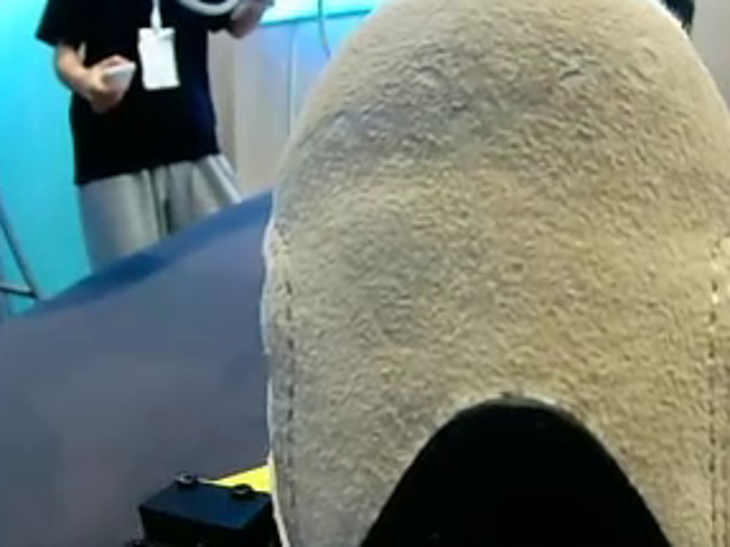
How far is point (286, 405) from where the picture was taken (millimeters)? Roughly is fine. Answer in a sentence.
From where the picture was taken, point (286, 405) is about 76 mm away.
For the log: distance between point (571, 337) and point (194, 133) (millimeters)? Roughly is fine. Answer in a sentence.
Point (571, 337) and point (194, 133) sit about 1150 mm from each other.
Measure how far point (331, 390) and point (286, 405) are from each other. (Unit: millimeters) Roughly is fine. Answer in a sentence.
distance from point (331, 390) to point (286, 405) is roughly 9 mm
